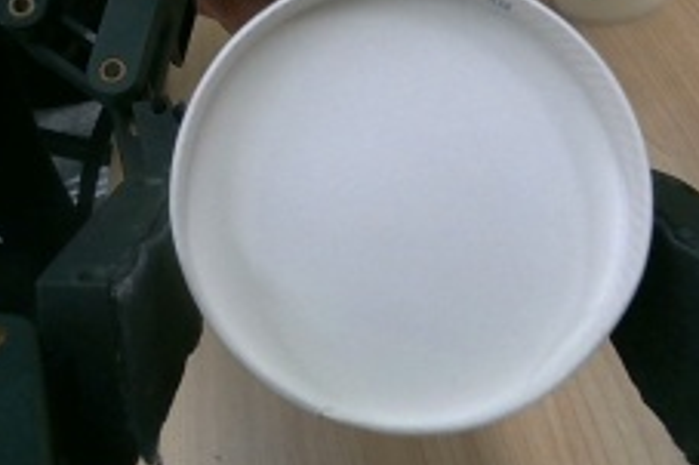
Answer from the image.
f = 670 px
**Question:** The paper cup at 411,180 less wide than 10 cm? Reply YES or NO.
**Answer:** YES.

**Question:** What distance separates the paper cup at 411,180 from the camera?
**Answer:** 7.8 cm.

